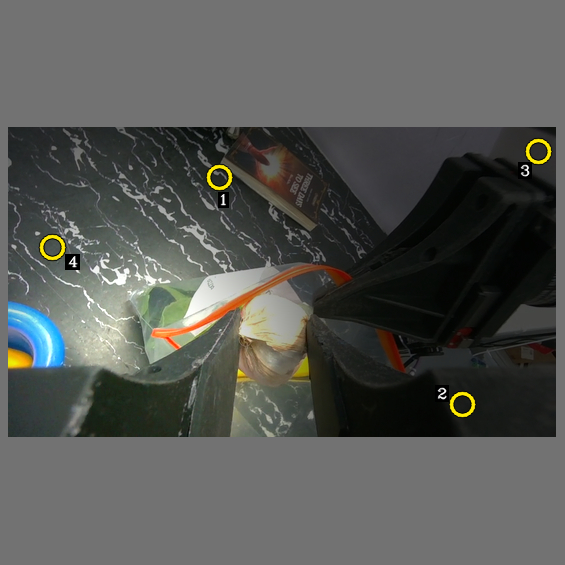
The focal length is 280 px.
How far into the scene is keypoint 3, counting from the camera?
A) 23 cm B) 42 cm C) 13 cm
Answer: C
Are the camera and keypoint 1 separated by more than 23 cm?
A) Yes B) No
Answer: A
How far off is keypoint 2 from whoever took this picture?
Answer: 3 cm
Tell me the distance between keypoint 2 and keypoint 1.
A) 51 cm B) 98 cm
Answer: A
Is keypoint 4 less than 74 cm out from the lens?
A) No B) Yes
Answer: B
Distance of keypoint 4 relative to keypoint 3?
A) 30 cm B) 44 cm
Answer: B
